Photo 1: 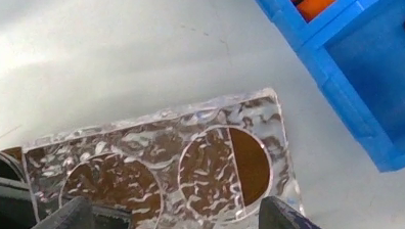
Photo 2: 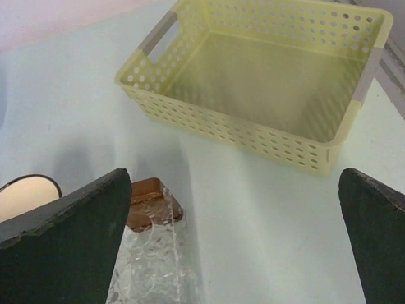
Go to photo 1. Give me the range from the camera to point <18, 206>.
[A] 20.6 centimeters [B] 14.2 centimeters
[A] 20.6 centimeters
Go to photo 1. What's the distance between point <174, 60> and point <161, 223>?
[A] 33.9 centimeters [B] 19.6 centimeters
[A] 33.9 centimeters
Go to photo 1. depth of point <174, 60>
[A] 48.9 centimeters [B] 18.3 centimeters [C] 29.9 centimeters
[A] 48.9 centimeters
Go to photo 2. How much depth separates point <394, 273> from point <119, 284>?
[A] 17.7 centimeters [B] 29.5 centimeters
[B] 29.5 centimeters
